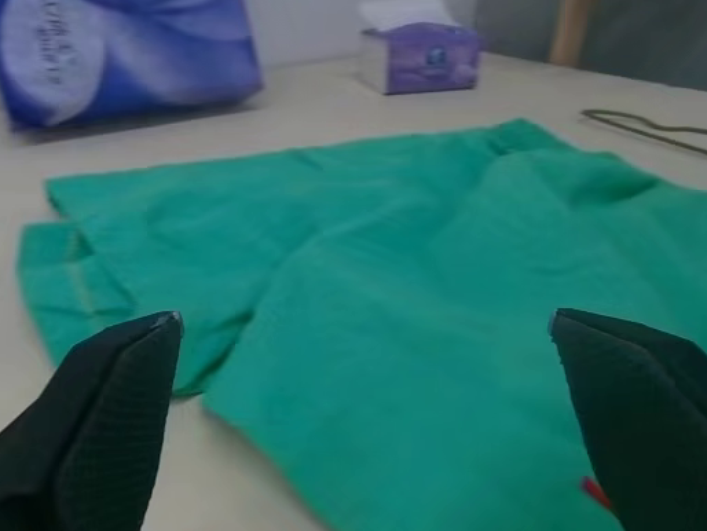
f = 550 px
Operator: whether the spot at pixel column 35, row 260 is farther from the viewer than the spot at pixel column 696, row 300
(yes/no)
Robot: Yes
Operator: Depth estimate for the spot at pixel column 10, row 431, please. Reply in plain English.
Robot: Looks like 6.1 cm.
Operator: Please report the distance between the lens and the spot at pixel column 52, row 275. Reply in plain English.
Robot: The camera is 24.9 cm from the spot at pixel column 52, row 275.
Operator: Distance from the spot at pixel column 677, row 285 to the spot at pixel column 35, row 260? Reply in plain English.
Robot: Best guess: 30.0 cm.
Operator: Which of the spot at pixel column 677, row 285 and the spot at pixel column 410, row 44 is at the front, depth-wise? Reply in plain English.
Robot: Should be the spot at pixel column 677, row 285.
Operator: If I drew a straight line from the spot at pixel column 52, row 275 to the spot at pixel column 499, row 222, how long would it be? Reply in plain English.
Robot: It comes to 22.2 cm.
Operator: Work out how far the spot at pixel column 499, row 222 is from the camera's viewpoint. Reply in plain English.
Robot: Maybe 28.3 cm.
